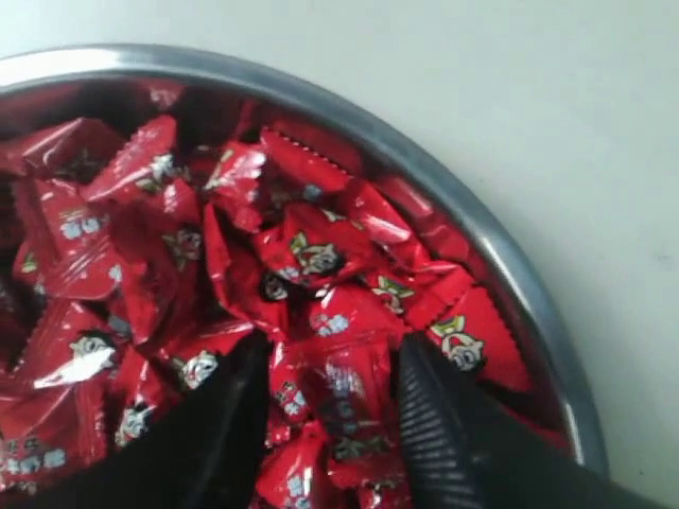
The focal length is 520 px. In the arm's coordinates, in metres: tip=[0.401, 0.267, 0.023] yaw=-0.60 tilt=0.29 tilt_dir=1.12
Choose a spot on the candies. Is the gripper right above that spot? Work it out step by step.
Candies: pixel (309, 256)
Going straight down, the gripper lands at: (337, 346)
Error right in the image ≈ -0.008 m
Error up in the image ≈ 0.025 m
Image right, in the arm's axes = (cos(yaw), sin(yaw)) = (cos(-0.60), sin(-0.60)) = (0.825, -0.565)
Image up, in the arm's axes = (-sin(yaw), cos(yaw)) = (0.565, 0.825)
Move = error right × image right + error up × image up = -0.008 × (0.825, -0.565) + 0.025 × (0.565, 0.825) = (0.008, 0.025) m
Goal = tip + move = (0.401, 0.267) + (0.008, 0.025) = (0.409, 0.292) m
Length of the move = √(0.008² + 0.025²) = 0.026 m
Lined up (within 0.02 m)? 0.026 ≥ 0.02, so no
